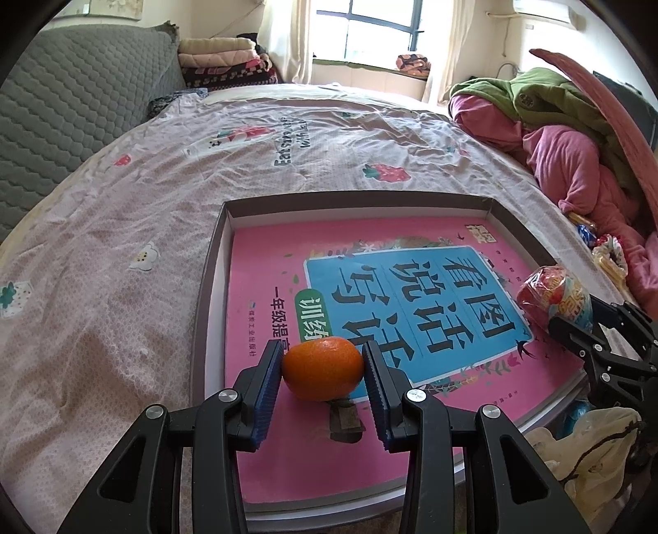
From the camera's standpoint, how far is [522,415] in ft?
0.367

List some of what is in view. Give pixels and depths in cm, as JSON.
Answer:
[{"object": "shallow grey cardboard box", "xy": [206, 296], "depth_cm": 13.8}, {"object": "blue title panel", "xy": [411, 296], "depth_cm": 17.8}, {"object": "pink strawberry-print bedsheet", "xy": [123, 263], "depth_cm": 16.6}]

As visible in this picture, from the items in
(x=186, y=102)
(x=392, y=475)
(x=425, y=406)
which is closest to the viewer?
(x=425, y=406)

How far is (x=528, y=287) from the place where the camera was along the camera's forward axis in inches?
6.08

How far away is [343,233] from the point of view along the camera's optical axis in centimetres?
22.3

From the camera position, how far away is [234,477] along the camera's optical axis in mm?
48

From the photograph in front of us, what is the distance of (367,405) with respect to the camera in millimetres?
124

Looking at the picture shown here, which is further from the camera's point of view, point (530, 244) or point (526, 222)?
point (526, 222)

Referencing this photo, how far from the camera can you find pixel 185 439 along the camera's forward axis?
0.200 ft

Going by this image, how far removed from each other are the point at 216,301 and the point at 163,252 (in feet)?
0.277

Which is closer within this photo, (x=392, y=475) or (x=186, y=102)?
(x=392, y=475)

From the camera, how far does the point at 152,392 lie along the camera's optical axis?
0.117 meters

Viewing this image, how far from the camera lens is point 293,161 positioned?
0.325m

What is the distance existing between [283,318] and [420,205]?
183 mm

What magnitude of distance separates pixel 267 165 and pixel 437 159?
0.307 metres

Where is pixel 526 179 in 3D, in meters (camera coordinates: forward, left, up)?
(0.473, -0.533, 0.271)

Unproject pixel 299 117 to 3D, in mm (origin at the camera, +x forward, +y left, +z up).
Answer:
(477, 58, 365)

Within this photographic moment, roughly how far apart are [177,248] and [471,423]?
23.0 cm
